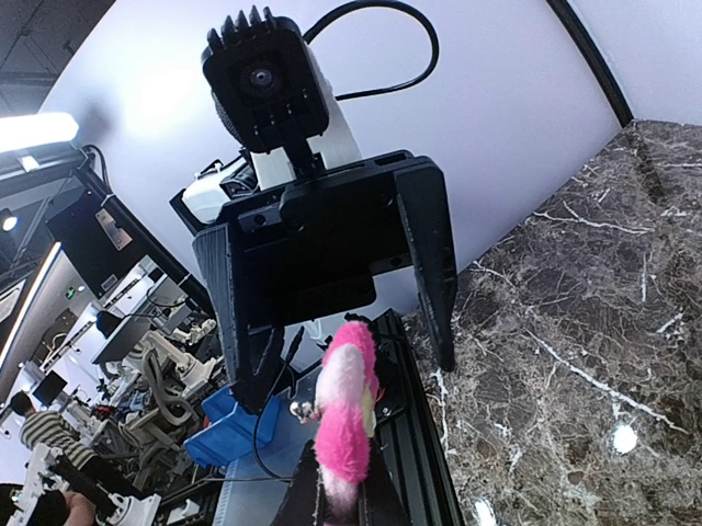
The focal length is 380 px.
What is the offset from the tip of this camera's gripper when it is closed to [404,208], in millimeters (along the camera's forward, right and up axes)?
(47, 24, 73)

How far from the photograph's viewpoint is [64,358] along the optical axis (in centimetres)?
297.9

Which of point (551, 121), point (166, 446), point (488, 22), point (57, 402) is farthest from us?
point (57, 402)

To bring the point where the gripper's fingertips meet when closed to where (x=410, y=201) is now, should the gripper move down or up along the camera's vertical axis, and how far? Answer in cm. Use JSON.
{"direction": "up", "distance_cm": 7.6}

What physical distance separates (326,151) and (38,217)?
5.005m

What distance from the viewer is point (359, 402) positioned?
0.074 metres

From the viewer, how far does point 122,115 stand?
2.144ft

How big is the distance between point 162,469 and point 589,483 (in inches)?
121.56

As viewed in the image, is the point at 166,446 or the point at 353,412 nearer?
the point at 353,412

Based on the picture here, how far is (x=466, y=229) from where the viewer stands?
745 millimetres

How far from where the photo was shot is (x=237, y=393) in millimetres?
114

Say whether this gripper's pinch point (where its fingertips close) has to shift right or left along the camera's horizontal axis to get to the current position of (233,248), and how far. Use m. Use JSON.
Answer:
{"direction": "left", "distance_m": 0.046}

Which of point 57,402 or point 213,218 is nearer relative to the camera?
point 213,218

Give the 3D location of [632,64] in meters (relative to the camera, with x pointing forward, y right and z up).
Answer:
(0.531, 0.596, 0.408)

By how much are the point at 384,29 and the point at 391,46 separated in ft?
0.123

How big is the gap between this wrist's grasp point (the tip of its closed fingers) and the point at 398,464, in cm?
44.3

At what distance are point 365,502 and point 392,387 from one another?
0.558 metres

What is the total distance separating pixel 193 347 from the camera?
4.557 ft

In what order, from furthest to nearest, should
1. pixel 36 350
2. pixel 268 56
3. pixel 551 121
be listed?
1. pixel 36 350
2. pixel 551 121
3. pixel 268 56

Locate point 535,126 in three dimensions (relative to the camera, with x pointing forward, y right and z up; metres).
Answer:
(0.674, 0.405, 0.285)

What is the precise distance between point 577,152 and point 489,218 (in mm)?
261

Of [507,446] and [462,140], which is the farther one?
[462,140]

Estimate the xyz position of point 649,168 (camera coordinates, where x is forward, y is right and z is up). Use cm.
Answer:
(49.1, 54.3, 16.8)

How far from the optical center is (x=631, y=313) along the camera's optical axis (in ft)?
1.190

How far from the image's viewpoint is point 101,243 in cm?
79.4

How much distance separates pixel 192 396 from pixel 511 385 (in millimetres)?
1230

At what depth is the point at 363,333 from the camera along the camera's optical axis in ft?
0.319
